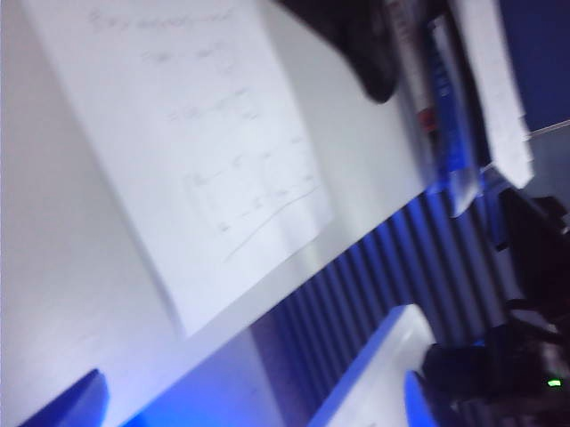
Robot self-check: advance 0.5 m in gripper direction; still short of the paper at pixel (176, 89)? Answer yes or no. No.
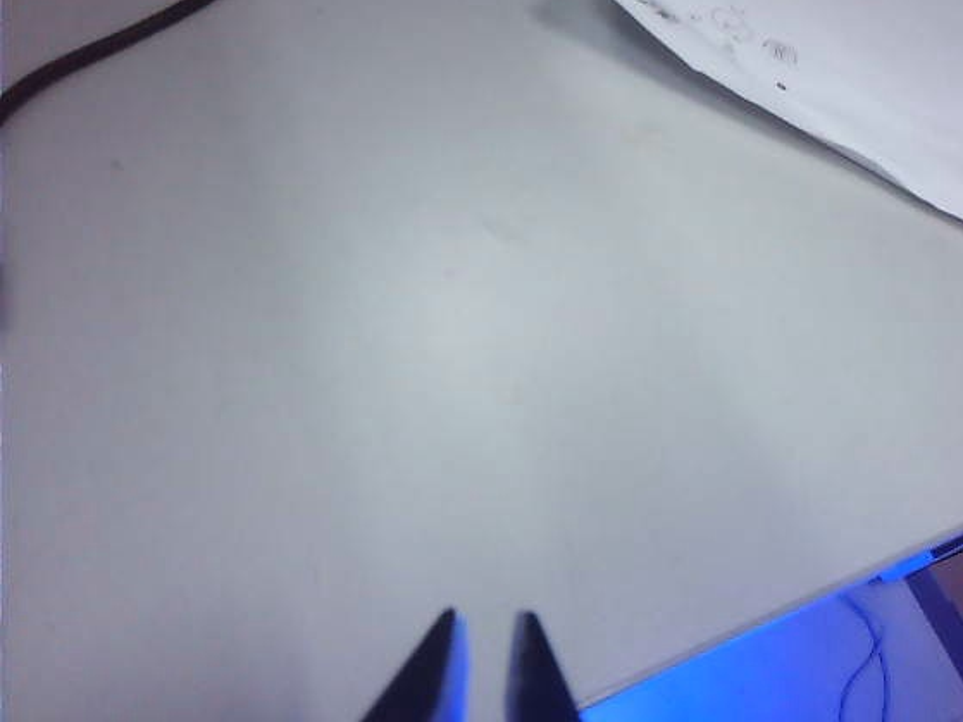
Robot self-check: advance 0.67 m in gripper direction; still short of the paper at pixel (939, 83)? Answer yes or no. No.
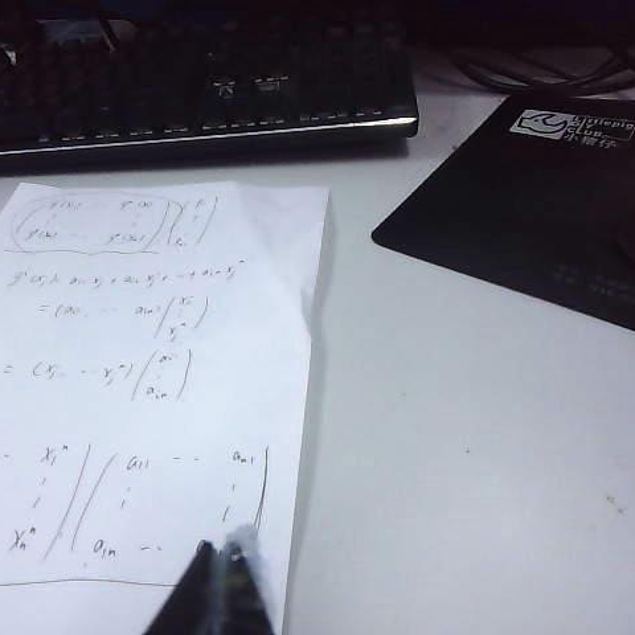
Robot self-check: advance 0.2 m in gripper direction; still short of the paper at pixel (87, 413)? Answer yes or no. No.
